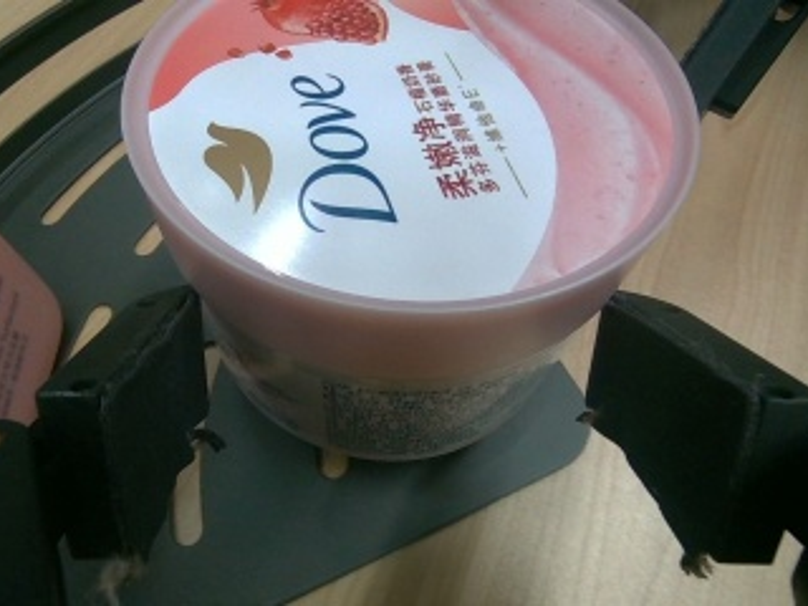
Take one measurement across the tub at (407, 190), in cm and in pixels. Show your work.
Real size ≈ 6.4 cm
Edge pixels: (162, 229), (662, 229)
Apparent size = 662 - 162 = 500 px
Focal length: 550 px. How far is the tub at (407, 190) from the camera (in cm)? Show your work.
Distance = focal length * real size / apparent size = 550 * 6.4 / 500 = 7.0 cm
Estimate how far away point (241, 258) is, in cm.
6.6
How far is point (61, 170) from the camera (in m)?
0.203
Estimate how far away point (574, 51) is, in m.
0.083
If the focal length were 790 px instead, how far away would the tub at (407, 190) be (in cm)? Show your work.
Distance = focal length * real size / apparent size = 790 * 6.4 / 500 = 10.1 cm
